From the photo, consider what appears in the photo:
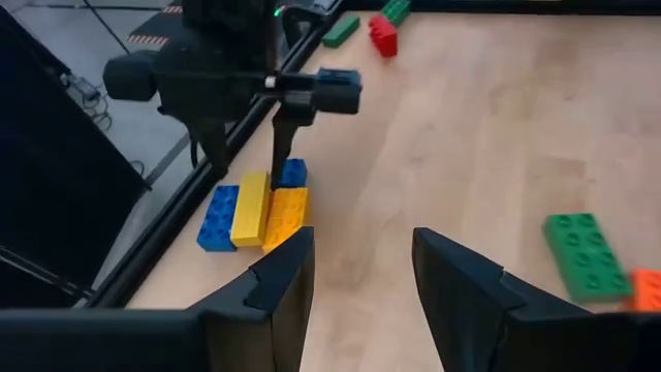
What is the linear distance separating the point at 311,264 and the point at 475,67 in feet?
1.352

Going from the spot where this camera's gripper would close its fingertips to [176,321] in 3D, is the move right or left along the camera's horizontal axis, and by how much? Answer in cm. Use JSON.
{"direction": "left", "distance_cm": 2.7}

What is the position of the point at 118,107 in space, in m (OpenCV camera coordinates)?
(-1.397, -0.528, 2.155)

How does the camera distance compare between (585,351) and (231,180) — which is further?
(231,180)

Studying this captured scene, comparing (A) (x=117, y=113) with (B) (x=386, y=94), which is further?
(A) (x=117, y=113)

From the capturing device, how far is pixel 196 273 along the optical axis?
11.72 inches

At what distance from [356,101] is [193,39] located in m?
0.114

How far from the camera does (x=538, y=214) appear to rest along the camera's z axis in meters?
0.280

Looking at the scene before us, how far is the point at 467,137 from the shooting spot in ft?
1.138

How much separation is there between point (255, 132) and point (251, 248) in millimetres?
160

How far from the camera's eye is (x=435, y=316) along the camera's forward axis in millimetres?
87

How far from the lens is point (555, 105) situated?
14.03 inches

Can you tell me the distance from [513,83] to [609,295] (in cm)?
26.0

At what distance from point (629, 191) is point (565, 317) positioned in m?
0.317

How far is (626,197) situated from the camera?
0.277 m

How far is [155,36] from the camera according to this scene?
8.877 feet

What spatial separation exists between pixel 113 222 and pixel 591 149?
5.275 ft

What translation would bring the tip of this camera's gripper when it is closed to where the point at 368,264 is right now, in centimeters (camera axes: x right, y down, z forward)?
(1.9, 4.3, 16.8)

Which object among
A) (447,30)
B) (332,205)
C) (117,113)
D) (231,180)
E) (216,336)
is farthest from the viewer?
(117,113)

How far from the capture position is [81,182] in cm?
125.2

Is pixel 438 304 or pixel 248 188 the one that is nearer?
pixel 438 304

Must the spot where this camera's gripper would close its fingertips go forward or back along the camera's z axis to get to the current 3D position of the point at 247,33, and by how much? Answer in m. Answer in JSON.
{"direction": "forward", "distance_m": 0.107}

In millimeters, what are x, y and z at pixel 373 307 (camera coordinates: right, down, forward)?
(31, 90, 254)

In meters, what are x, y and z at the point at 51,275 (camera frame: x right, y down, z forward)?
(-0.976, 0.298, 1.145)

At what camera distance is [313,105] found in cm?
23.0

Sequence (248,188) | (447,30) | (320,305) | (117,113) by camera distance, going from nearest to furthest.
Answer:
(320,305), (248,188), (447,30), (117,113)

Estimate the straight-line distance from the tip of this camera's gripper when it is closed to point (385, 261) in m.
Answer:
0.175
